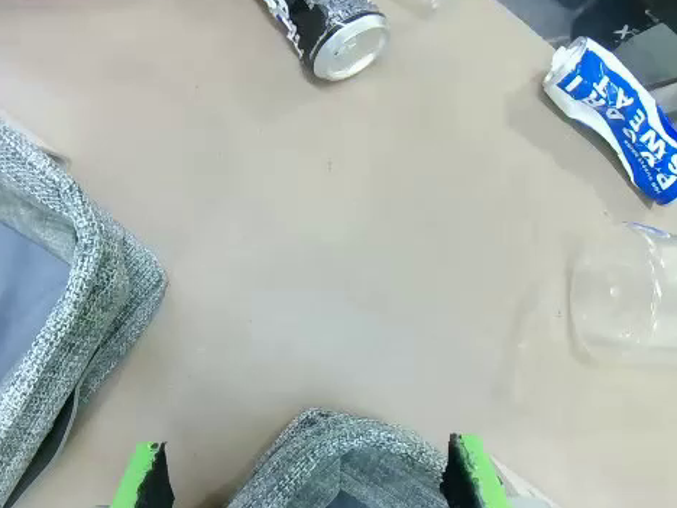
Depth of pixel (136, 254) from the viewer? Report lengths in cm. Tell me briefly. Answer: Looking through the camera, pixel (136, 254) is about 25 centimetres away.
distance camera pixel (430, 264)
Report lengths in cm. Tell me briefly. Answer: Relative to the camera, pixel (430, 264) sits at a depth of 29 centimetres.
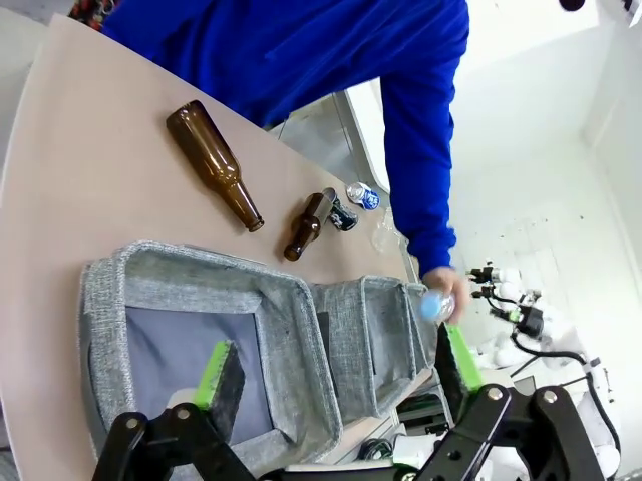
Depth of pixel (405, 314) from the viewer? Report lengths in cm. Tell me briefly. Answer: Looking through the camera, pixel (405, 314) is about 76 centimetres away.
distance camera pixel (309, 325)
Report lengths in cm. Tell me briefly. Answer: Relative to the camera, pixel (309, 325) sits at a depth of 46 centimetres.
